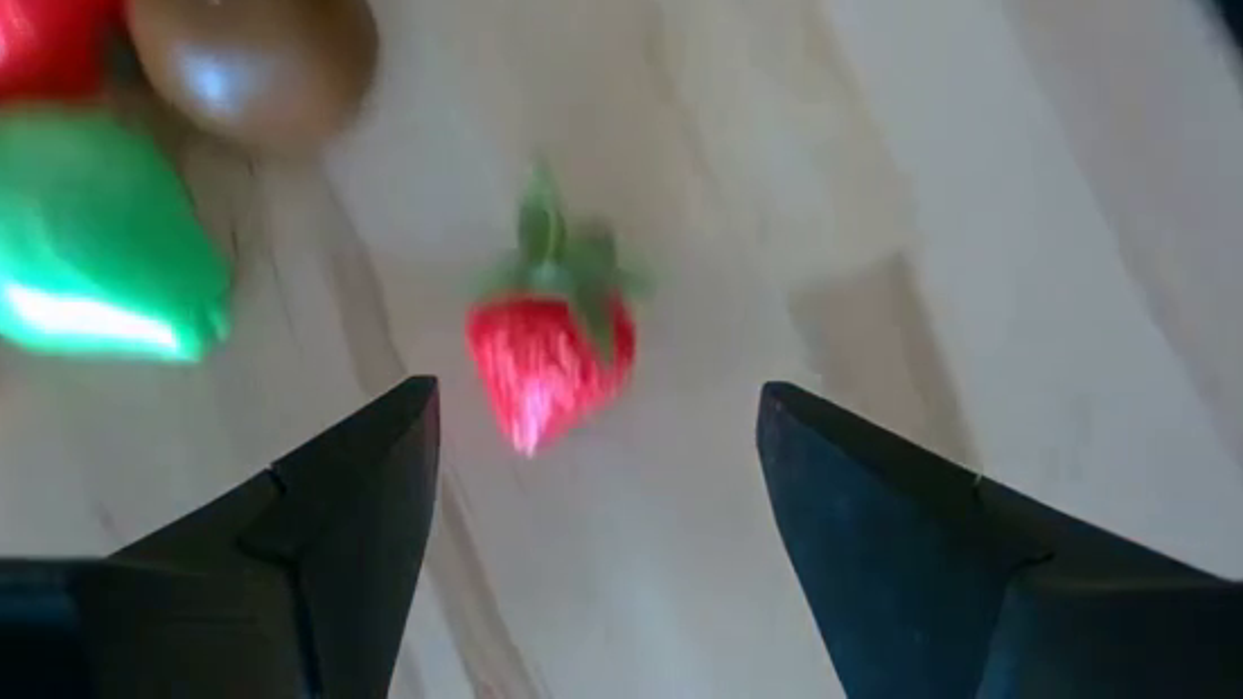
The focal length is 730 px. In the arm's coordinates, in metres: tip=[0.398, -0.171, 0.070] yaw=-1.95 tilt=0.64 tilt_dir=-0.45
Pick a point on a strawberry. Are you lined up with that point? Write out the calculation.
Strawberry: pixel (549, 348)
Where the gripper would land if it went straight down: (573, 454)
Error right in the image ≈ -0.007 m
Error up in the image ≈ 0.017 m
Image right, in the arm's axes = (cos(yaw), sin(yaw)) = (cos(-1.95), sin(-1.95)) = (-0.370, -0.929)
Image up, in the arm's axes = (-sin(yaw), cos(yaw)) = (0.929, -0.370)
Move = error right · image right + error up · image up = -0.007 · (-0.370, -0.929) + 0.017 · (0.929, -0.370) = (0.018, 0.000) m
Target = tip + move = (0.398, -0.171) + (0.018, 0.000) = (0.416, -0.171) m
Length of the move = √(0.018² + 0.000²) = 0.018 m
Lined up (within 0.02 m)? 0.018 < 0.02, so yes
